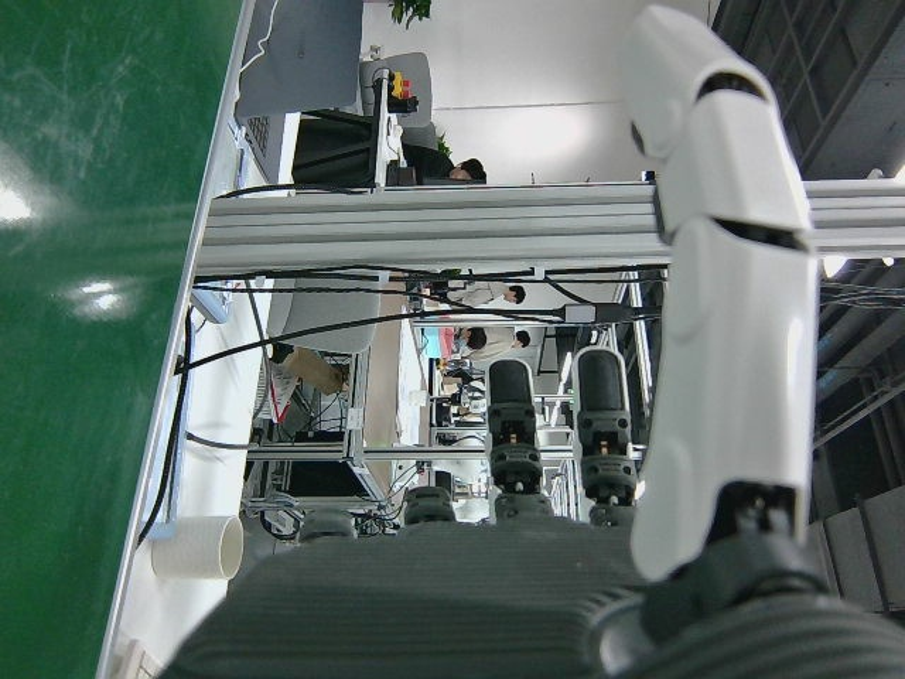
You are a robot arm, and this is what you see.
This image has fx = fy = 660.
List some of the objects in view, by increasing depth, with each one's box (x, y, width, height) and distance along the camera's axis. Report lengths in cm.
white paper roll: [151, 516, 92, 64]; 85.6 cm
black computer monitor: [236, 0, 126, 119]; 118.3 cm

